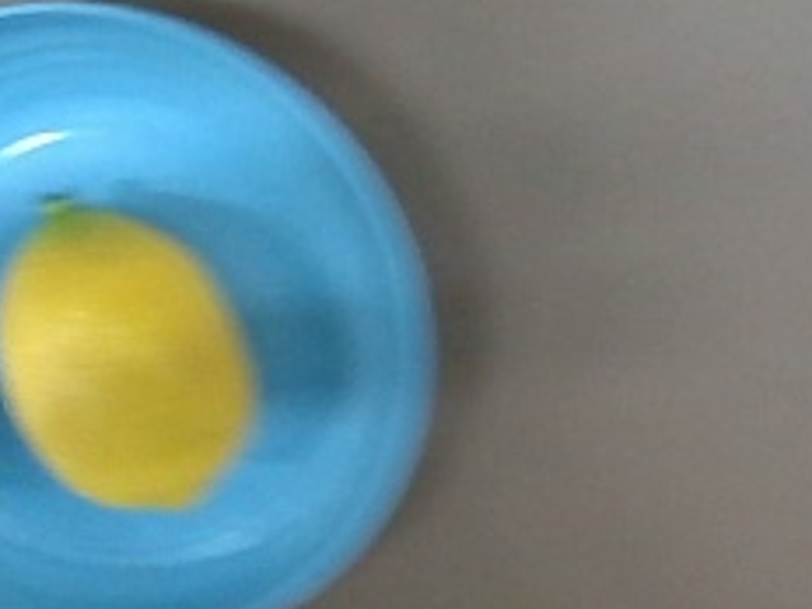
Q: The lemon — depth? Give it in centimeters. Number only.
A: 35.0
Q: 15 centimetres: is the lemon wider than that? Answer yes or no.
A: No
